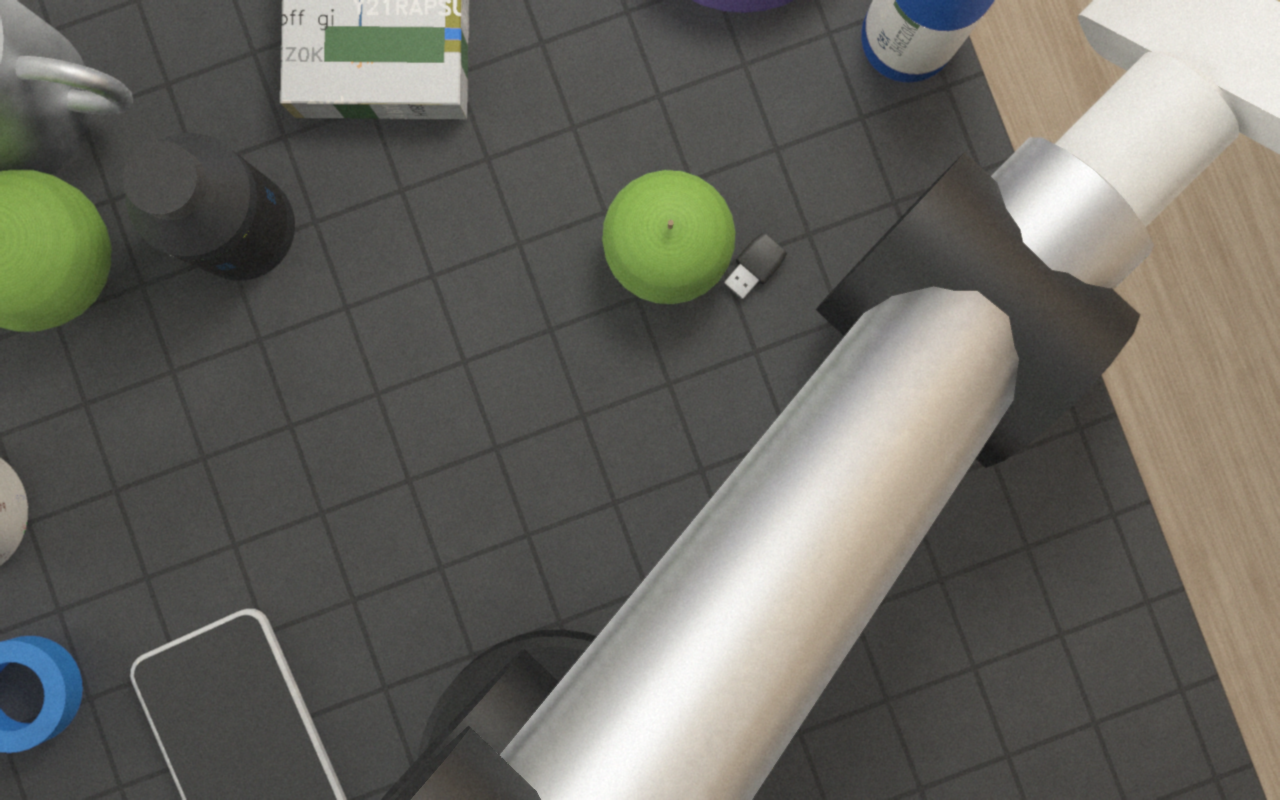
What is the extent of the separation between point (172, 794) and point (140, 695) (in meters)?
0.050

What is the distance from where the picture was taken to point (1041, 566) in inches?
25.39

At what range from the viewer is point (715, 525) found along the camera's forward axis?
0.462 m

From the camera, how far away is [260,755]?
63.2 cm

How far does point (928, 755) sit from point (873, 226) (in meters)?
0.255

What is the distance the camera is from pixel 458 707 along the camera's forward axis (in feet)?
1.990

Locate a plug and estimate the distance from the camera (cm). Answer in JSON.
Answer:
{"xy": [755, 265], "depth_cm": 64.4}

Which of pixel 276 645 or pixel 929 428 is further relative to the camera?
pixel 276 645

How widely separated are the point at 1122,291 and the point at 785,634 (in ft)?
2.943

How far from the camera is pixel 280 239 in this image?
0.632 meters

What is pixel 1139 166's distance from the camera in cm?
55.6

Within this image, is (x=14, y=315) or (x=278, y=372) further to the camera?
(x=278, y=372)

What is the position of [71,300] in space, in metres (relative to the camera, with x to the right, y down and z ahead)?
(-0.257, -0.045, 0.607)

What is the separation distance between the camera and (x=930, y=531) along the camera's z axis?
0.646 m

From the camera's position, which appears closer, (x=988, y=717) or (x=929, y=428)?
(x=929, y=428)

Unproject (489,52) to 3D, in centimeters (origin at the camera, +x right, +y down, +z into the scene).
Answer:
(-7.4, -17.0, 65.7)

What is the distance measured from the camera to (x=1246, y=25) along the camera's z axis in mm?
559

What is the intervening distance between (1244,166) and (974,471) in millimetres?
433
